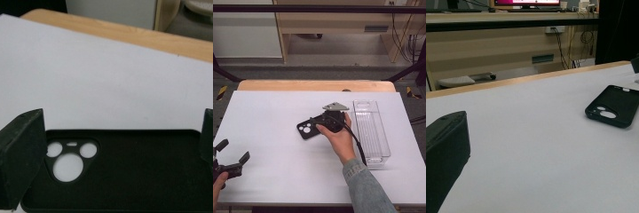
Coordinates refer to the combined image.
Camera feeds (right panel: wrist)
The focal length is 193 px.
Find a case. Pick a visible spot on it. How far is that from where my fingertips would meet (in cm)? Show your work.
Where the fingertips would meet: pixel (554, 119), depth ≈ 11.4 cm
Case: pixel (615, 105), depth ≈ 37.6 cm
Forward = object depth − fingertip depth = 37.6 − 11.4 = 26.2 cm
Right of the fingertips ≈ 14.1 cm
Down from the fingertips ≈ -0.9 cm
Total distance = √(forward² + right² + down²) = √(26.2² + 14.1² + (-0.9)²) = 29.8 cm
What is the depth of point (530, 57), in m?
1.625
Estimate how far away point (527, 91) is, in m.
0.447
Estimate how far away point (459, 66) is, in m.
1.401
